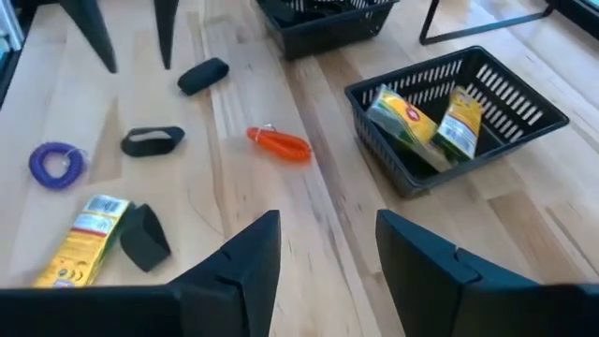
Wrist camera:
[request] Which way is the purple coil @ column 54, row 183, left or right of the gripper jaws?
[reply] left
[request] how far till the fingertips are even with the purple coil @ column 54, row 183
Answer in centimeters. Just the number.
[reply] 15.4
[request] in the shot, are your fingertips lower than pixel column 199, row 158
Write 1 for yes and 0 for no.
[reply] 1
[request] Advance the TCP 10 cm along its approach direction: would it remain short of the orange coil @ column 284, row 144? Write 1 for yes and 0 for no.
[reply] 1
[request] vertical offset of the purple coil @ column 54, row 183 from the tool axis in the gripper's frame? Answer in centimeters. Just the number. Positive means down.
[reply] 5.3
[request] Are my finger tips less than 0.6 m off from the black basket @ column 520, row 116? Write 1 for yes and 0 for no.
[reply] 1
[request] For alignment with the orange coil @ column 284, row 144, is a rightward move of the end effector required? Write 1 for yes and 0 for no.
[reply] 0
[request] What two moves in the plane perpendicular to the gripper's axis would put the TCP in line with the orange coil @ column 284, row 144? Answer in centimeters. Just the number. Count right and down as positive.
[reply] (-3.2, 2.7)
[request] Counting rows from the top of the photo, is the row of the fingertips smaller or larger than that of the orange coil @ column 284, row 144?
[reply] larger
